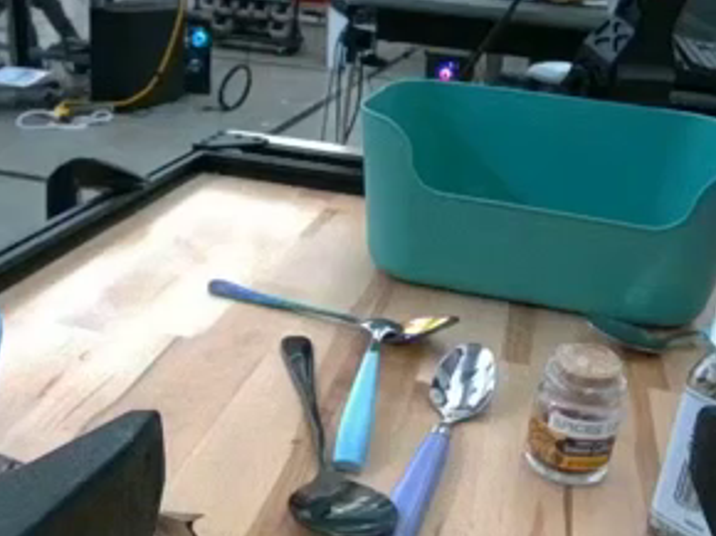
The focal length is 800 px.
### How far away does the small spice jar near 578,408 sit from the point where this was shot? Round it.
Approximately 36 cm

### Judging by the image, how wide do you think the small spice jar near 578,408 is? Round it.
Approximately 4 cm

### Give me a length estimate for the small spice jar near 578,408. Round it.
Approximately 7 cm

